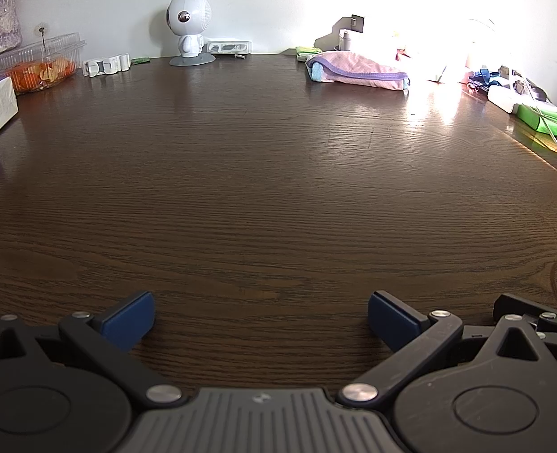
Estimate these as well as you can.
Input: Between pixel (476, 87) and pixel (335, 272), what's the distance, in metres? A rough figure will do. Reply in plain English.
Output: A straight line from pixel (476, 87) to pixel (335, 272) would be 0.54 m long.
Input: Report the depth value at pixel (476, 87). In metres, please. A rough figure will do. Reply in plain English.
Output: Pixel (476, 87) lies at roughly 0.50 m from the camera.
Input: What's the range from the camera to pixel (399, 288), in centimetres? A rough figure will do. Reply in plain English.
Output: Measured from the camera, pixel (399, 288) is 16 cm away.
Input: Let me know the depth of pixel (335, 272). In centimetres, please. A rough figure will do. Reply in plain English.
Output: The distance from the camera to pixel (335, 272) is 17 cm.
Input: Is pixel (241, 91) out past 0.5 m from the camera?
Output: no
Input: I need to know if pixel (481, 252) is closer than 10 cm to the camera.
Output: no
